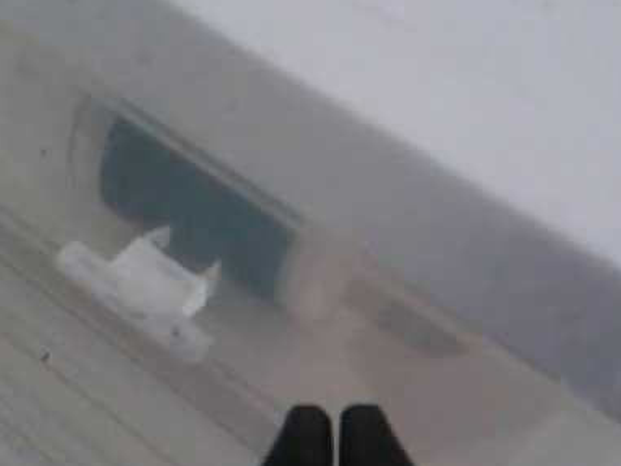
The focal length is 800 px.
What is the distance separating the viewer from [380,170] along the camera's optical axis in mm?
81

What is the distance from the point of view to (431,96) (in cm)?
8.2

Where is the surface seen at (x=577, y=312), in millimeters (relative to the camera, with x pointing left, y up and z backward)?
(-25, -7, -74)

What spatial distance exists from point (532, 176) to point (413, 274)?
0.017 m

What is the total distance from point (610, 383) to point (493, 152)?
25 millimetres

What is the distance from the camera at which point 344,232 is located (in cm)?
8.8

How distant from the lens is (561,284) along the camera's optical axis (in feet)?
0.241

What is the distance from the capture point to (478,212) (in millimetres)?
76

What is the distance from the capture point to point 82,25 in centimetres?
9.8

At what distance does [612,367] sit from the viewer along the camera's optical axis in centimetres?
7.4

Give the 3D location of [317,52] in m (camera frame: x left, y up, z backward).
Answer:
(-0.001, 0.019, -0.085)

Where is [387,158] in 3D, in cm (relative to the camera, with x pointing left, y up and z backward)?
(-0.8, 0.7, -8.0)

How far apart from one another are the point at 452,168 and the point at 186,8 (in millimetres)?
34

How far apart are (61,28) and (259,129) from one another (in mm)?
31

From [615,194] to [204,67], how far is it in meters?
0.045

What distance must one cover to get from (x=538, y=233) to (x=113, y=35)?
0.055m

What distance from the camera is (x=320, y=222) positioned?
0.090m

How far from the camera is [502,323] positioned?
8.0 cm
